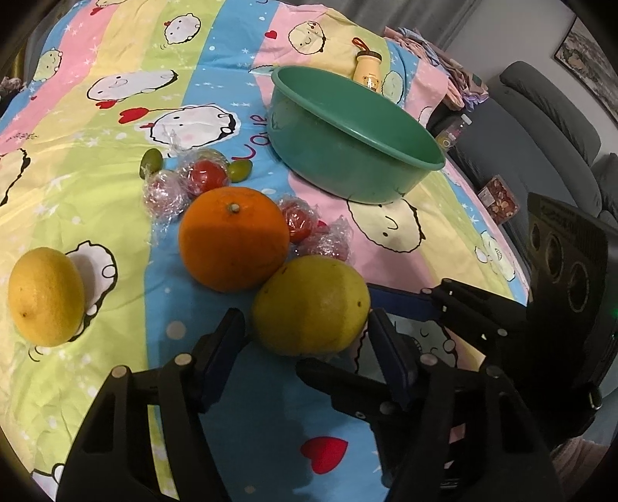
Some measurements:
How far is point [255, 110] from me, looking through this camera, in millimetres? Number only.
274
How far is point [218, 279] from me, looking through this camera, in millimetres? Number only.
115
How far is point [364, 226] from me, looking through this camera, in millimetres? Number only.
215
